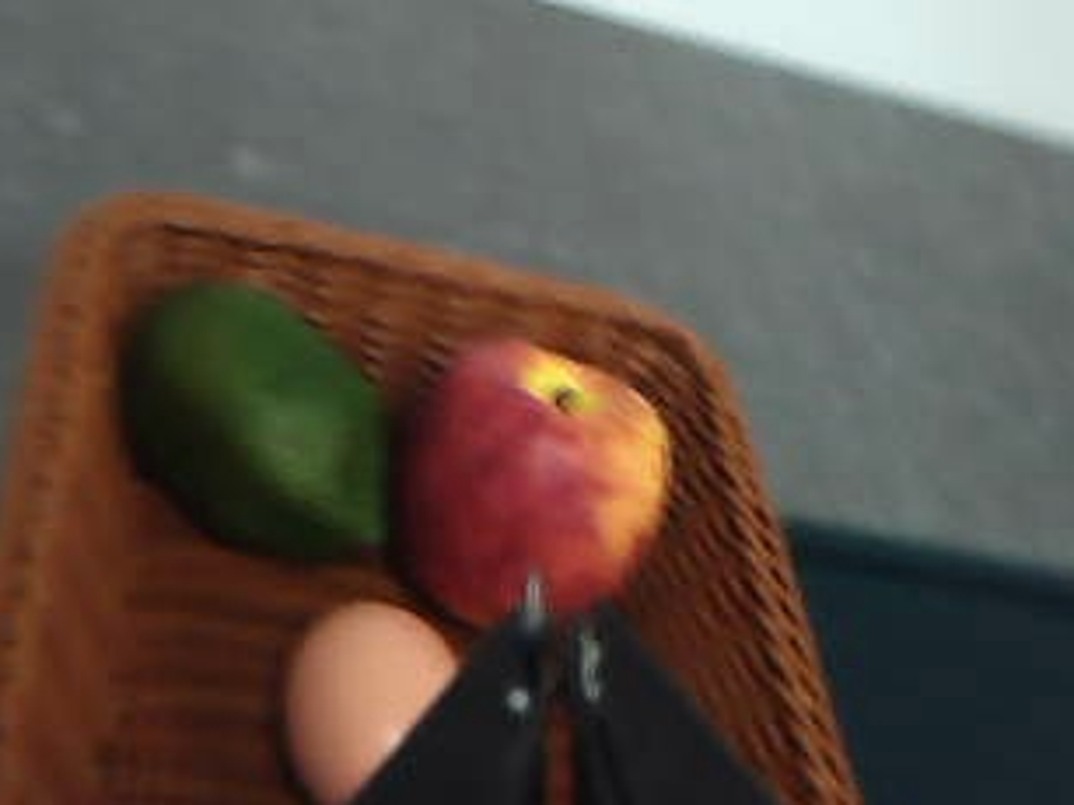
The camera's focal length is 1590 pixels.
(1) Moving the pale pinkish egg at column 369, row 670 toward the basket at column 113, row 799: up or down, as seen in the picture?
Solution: down
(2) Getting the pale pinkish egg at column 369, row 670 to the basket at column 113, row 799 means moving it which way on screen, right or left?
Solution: left
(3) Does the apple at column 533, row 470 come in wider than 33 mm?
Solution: yes
